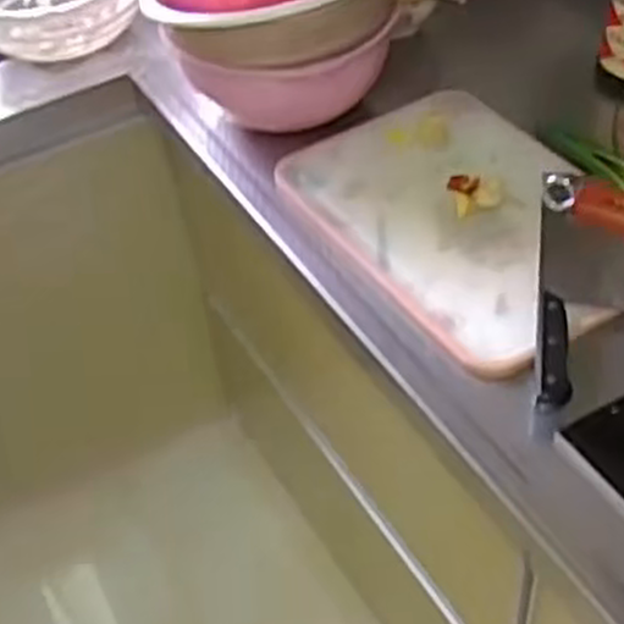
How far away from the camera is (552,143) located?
39.33 inches

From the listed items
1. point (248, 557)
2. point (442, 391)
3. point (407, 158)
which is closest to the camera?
point (442, 391)

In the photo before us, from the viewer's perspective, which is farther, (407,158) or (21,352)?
(21,352)

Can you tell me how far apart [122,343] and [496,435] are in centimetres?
93.8

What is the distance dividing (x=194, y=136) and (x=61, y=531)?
81.3cm

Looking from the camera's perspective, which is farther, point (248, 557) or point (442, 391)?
point (248, 557)

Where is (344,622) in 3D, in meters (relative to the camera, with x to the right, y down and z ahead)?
(0.050, 0.473, 1.430)

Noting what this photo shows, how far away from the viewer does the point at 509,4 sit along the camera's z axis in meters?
1.309

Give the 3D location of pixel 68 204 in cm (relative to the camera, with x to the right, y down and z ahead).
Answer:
(-36.9, -16.0, 150.0)

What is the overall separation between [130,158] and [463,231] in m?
0.704

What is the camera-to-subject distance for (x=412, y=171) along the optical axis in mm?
980

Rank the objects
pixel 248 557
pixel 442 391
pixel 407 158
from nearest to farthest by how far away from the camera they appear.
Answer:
pixel 442 391 < pixel 407 158 < pixel 248 557

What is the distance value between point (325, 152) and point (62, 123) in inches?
21.55

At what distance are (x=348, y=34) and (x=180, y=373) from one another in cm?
75.3

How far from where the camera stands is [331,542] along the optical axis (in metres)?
1.460

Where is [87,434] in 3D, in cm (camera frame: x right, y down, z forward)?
(-37.1, 20.4, 159.3)

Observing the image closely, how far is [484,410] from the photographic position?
0.771 metres

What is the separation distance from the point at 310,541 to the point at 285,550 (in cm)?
4.7

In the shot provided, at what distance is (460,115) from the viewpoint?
103.2cm

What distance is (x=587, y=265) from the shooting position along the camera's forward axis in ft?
2.817

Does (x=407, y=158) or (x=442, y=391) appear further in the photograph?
(x=407, y=158)

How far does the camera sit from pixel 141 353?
157.8 centimetres

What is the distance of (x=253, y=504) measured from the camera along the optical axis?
5.014 feet
